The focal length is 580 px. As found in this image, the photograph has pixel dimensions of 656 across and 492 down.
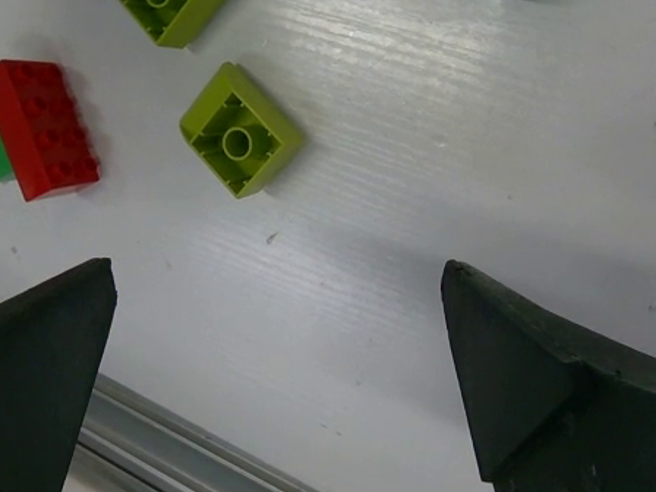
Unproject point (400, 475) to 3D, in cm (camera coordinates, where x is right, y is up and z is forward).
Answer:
(3.1, -9.8, 25.5)

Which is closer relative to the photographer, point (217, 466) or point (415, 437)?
point (415, 437)

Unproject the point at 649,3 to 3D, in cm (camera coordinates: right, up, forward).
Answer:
(10.3, 7.7, 18.2)

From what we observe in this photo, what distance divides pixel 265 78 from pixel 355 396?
140 mm

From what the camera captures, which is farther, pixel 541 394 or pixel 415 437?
pixel 415 437

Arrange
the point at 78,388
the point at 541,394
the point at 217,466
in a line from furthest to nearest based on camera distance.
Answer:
the point at 217,466, the point at 78,388, the point at 541,394

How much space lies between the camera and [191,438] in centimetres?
29.6

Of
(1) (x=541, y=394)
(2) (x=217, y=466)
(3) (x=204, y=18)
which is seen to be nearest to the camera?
(1) (x=541, y=394)

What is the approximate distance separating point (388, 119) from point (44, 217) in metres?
0.19

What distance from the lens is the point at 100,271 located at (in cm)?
13.8

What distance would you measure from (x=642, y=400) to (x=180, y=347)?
9.57 inches

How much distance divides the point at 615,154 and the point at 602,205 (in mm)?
18

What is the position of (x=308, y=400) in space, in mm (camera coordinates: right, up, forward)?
(-9, -69, 263)

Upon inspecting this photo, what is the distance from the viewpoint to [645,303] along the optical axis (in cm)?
20.4

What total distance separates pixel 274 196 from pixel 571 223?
11.6 centimetres

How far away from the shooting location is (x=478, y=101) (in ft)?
0.68

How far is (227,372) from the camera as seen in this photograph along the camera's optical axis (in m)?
0.28

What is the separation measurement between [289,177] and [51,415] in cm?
14.7

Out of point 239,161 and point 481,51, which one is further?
point 239,161

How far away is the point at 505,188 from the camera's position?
211 mm

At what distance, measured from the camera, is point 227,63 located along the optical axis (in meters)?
0.23

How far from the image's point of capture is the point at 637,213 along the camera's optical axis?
19.8 centimetres

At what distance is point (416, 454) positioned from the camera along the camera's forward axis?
0.25 metres
